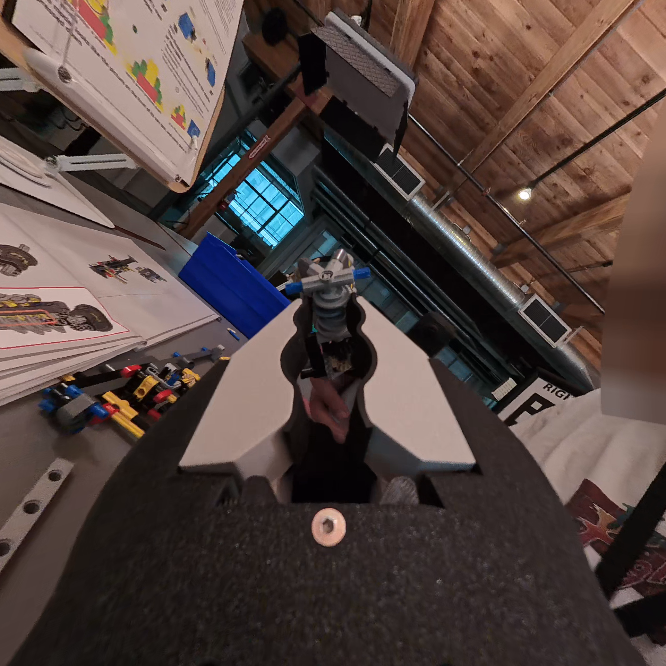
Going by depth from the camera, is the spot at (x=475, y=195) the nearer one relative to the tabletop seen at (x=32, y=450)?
no

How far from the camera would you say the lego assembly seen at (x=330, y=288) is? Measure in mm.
132mm

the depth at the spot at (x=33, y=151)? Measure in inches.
97.7in

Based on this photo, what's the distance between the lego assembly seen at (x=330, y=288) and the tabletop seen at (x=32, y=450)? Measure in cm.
16.2cm

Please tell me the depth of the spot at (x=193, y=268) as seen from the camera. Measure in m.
0.536m

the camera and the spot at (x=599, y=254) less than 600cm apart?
yes

